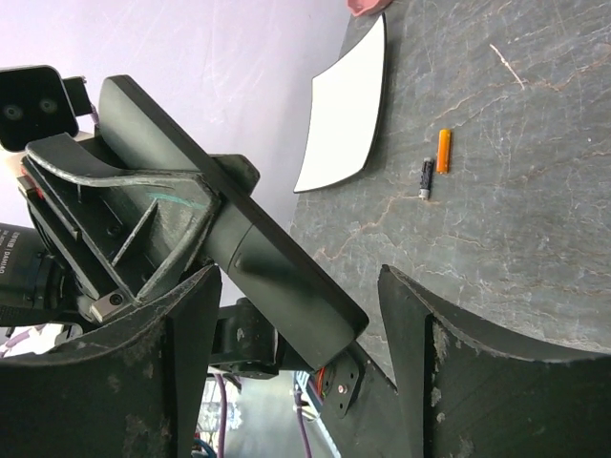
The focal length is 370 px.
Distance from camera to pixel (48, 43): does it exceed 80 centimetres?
No
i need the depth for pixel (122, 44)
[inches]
23.1
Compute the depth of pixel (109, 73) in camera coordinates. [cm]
59.2
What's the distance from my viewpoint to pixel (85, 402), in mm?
57
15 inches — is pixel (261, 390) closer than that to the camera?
No
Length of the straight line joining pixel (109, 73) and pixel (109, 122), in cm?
52.2
